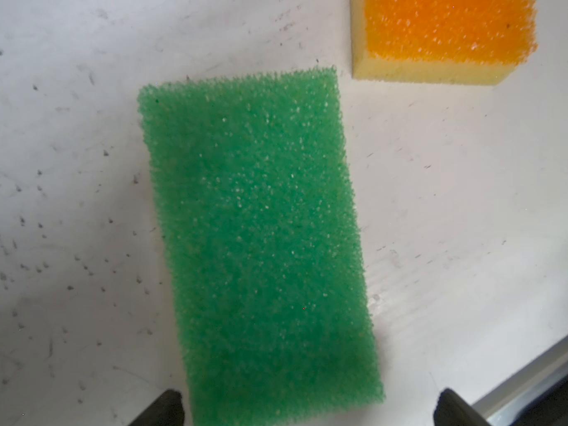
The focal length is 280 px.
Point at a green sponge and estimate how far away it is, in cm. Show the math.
Pixel: (259, 253)
Edges: (168, 267), (359, 239)
Apparent size = √((359 - 168)² + (267 - 239)²) = 193 px
Physical size ≈ 6.5 cm
Depth = focal length × physical size / apparent size = 280 × 6.5 / 193 = 9.4 cm
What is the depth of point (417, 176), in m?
0.123
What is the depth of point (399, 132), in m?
0.122
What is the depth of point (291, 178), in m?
0.096
